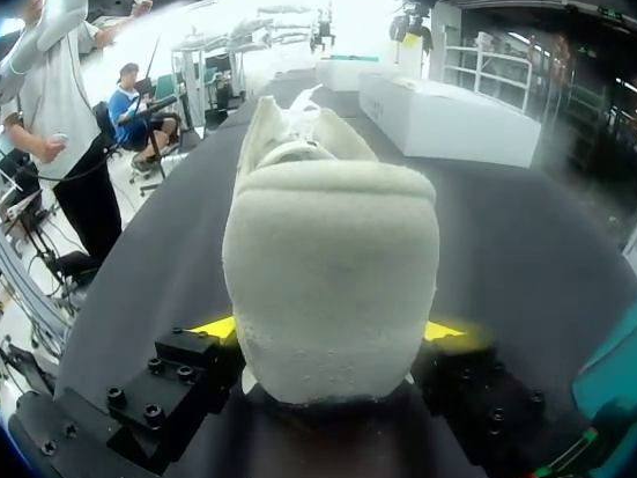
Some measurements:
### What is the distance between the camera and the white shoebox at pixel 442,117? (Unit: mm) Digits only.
286

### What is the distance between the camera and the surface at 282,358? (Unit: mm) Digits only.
75

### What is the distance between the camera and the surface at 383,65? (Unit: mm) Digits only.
843

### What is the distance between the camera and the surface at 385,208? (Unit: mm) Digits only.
64

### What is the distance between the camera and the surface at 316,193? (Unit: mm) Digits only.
65

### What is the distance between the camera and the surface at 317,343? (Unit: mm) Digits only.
72

